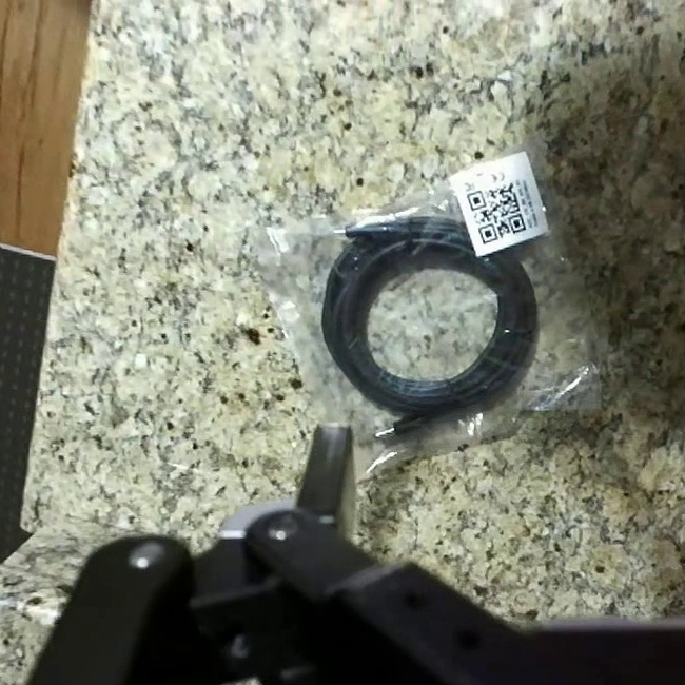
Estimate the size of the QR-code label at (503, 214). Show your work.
Real span ≈ 5.1 cm
Opposite edges: (486, 162), (514, 244)
Span in the image = √((514 - 486)² + (244 - 162)²) = 87 px
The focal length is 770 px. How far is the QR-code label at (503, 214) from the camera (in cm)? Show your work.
Depth = focal length · real span / span in the image = 770 · 5.1 / 87 = 45.1 cm
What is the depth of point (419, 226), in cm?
46.1
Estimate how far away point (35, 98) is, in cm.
127.1
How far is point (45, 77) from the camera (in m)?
1.263
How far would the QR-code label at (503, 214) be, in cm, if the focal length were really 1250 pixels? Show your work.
Depth = focal length · real span / span in the image = 1250 · 5.1 / 87 = 73.3 cm
